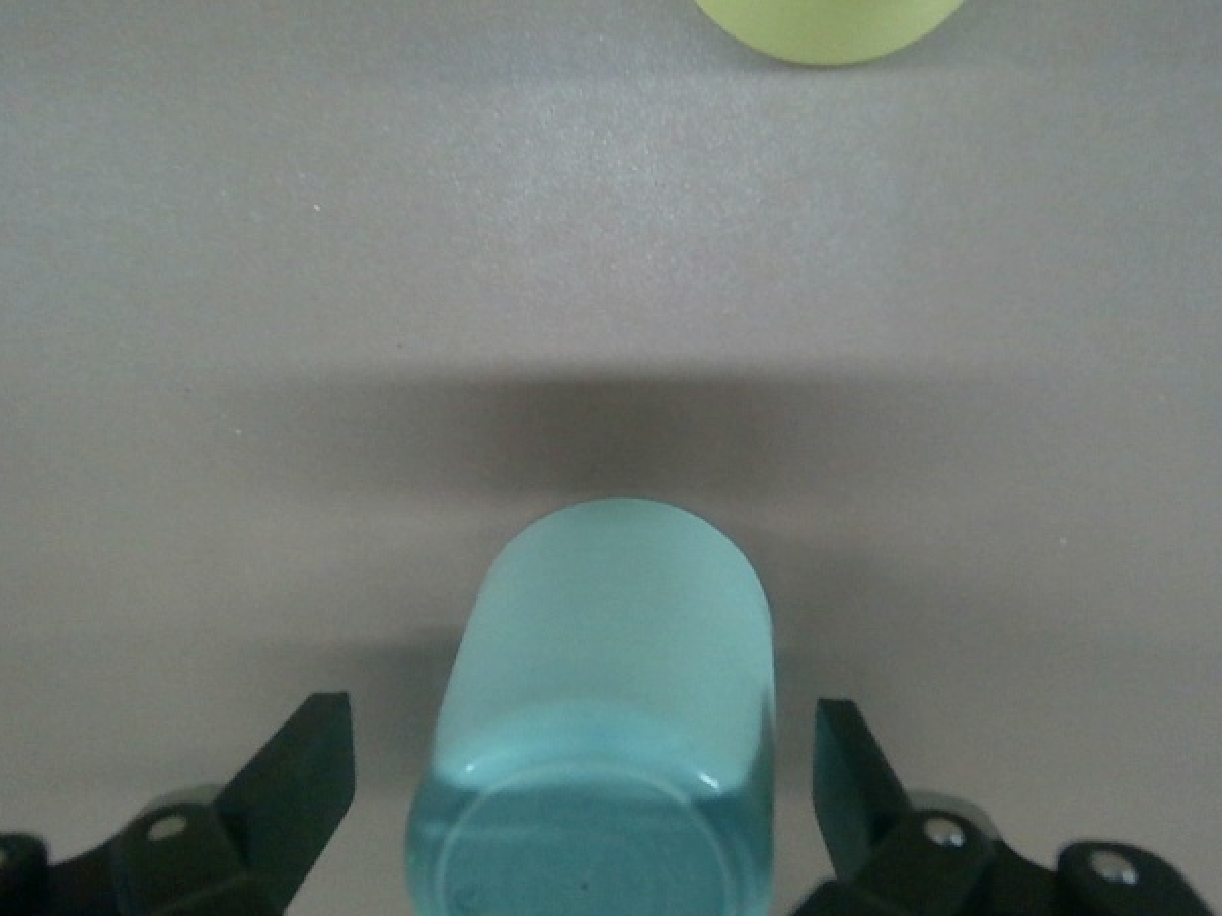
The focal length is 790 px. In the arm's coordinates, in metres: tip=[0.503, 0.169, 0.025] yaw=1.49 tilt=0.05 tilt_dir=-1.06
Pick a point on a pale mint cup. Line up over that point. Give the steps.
Pale mint cup: pixel (608, 694)
Where the gripper would land: (591, 718)
Gap right in the image: about 0.007 m
Gap up in the image: about 0.028 m
Image right, in the arm's axes = (cos(yaw), sin(yaw)) = (cos(1.49), sin(1.49)) = (0.081, 0.997)
Image up, in the arm's axes = (-sin(yaw), cos(yaw)) = (-0.997, 0.081)
Move = gap right * image right + gap up * image up = 0.007 * (0.081, 0.997) + 0.028 * (-0.997, 0.081) = (-0.027, 0.009) m
Goal = tip + move = (0.503, 0.169) + (-0.027, 0.009) = (0.476, 0.178) m
Length of the move = sqrt((-0.027)^2 + 0.009^2) = 0.028 m
Lined up before the move (within 0.02 m)? 0.028 >= 0.02, so no
